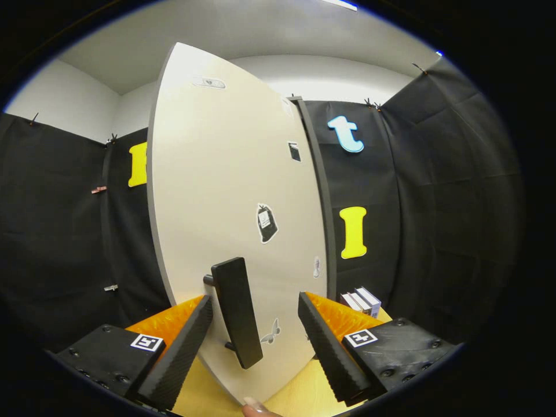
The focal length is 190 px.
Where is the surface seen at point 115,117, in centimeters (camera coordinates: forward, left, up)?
(110.3, 150.7, 105.5)

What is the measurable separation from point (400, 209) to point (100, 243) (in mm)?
1842

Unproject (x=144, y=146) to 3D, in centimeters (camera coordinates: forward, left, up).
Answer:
(93.2, 83.1, 47.1)

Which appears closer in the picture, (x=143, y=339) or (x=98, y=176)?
(x=143, y=339)

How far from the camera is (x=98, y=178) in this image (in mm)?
826

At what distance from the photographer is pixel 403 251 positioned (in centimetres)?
96.5

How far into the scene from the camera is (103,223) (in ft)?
2.588

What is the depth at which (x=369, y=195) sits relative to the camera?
1.008m

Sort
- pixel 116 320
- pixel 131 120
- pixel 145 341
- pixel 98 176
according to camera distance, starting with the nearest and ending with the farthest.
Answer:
pixel 145 341, pixel 116 320, pixel 98 176, pixel 131 120

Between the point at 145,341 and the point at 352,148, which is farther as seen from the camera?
the point at 352,148

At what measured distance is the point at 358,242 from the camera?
0.995 m

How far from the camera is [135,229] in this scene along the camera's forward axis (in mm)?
846

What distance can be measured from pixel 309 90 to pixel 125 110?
1646mm

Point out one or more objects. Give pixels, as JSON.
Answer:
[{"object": "door handle", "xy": [237, 313]}, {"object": "cabinet door", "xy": [231, 191]}]

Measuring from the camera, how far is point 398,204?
100.4 cm

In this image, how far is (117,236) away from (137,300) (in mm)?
476

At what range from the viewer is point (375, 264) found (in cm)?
99.0

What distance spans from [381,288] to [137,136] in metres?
1.971
